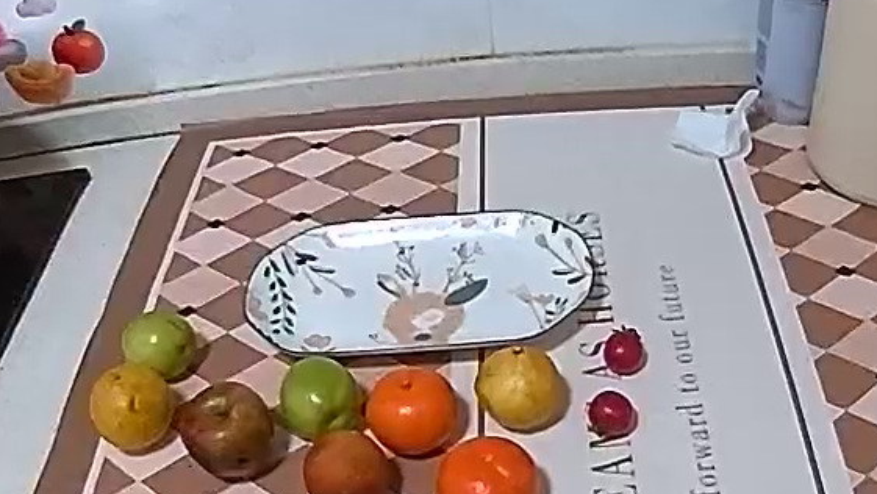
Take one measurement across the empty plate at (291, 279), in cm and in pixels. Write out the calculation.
Actual size: about 28.1 cm
Opposite edges: (246, 297), (594, 276)
Apparent size = sqrt((594 - 246)^2 + (297 - 276)^2) = 349 px
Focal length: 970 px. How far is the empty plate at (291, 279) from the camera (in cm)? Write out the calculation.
Depth = focal length * actual size / apparent size = 970 * 28.1 / 349 = 78.1 cm
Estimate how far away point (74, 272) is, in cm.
84.0
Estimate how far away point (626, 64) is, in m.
0.98
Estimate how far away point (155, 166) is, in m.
0.96
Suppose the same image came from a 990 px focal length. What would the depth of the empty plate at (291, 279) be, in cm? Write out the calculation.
Depth = focal length * actual size / apparent size = 990 * 28.1 / 349 = 79.7 cm
